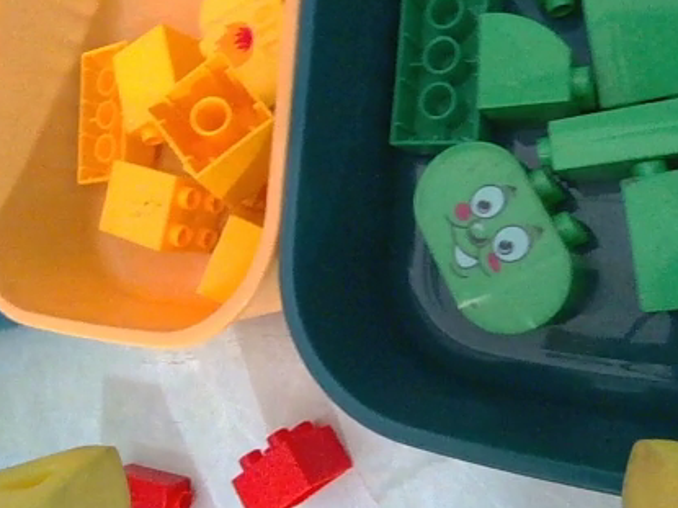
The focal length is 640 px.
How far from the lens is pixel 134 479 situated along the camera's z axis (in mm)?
292

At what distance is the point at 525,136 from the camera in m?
0.22

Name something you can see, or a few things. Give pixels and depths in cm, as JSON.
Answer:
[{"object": "orange tub", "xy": [28, 54], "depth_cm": 29.0}]

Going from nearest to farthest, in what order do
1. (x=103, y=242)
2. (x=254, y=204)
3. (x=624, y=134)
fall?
(x=624, y=134) < (x=254, y=204) < (x=103, y=242)

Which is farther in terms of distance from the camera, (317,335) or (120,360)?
(120,360)

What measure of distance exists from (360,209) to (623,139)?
88 mm

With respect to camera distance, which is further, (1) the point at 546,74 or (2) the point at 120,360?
(2) the point at 120,360

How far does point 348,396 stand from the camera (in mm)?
184

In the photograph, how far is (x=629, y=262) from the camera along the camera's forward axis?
0.21 meters

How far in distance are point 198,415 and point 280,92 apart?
16.2 cm

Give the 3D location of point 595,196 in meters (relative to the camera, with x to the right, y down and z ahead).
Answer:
(0.085, -0.019, 0.210)

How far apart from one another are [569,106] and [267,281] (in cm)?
11.0

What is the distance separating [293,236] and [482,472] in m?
0.11

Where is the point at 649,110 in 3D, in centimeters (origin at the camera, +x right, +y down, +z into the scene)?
(8.8, -4.1, 17.8)

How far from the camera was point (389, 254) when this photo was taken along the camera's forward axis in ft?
0.79

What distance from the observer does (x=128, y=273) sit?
311 millimetres

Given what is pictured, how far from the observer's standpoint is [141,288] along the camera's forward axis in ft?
1.00

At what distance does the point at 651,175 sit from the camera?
6.97 inches
